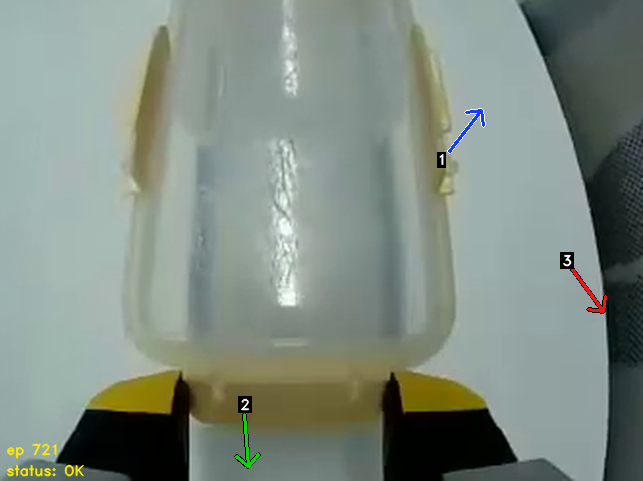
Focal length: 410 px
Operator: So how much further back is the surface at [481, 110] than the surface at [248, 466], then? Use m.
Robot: Approx. 0.056 m
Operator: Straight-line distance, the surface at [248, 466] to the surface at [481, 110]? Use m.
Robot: Approx. 0.259 m
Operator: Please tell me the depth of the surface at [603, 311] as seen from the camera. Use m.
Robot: Approx. 0.221 m
